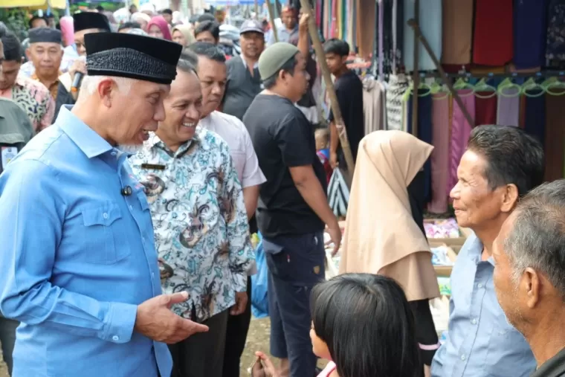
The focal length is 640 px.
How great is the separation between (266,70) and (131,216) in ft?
6.13

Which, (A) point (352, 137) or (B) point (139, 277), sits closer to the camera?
(B) point (139, 277)

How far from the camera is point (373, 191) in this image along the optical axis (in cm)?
266

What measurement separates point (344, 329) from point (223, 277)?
1.19 metres

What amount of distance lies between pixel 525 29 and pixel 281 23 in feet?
21.6

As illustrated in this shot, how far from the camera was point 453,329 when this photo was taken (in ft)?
7.13

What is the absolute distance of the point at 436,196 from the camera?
668 cm

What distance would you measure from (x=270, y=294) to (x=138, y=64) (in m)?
2.28

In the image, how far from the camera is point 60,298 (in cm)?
184

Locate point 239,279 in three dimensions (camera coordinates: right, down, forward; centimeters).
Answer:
(-19, 41, 290)

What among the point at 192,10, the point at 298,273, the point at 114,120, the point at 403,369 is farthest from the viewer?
the point at 192,10

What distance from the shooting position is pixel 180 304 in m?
2.62

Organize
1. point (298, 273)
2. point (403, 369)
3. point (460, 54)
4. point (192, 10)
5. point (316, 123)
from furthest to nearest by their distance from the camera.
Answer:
point (192, 10) > point (316, 123) > point (460, 54) > point (298, 273) > point (403, 369)

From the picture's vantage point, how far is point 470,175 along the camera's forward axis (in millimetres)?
2127

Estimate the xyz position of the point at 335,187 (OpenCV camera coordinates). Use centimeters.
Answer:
(54, -2, 653)

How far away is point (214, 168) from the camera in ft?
8.95

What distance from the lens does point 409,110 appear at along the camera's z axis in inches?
252

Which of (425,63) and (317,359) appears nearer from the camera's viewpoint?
(317,359)

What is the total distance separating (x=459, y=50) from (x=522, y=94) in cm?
77

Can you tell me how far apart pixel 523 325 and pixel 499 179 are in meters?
0.80

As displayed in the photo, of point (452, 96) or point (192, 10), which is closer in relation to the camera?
point (452, 96)

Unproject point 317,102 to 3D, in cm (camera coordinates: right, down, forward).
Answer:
(47, -116, 866)

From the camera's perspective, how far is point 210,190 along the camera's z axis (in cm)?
268
